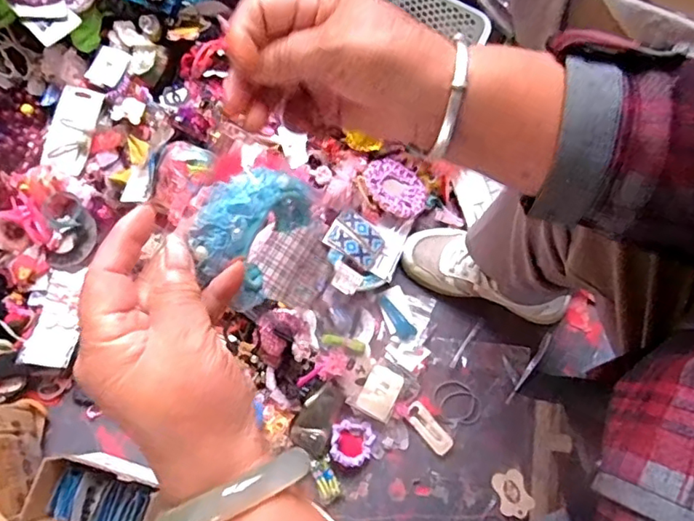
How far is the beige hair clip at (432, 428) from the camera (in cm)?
75.6
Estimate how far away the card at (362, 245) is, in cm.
78.0
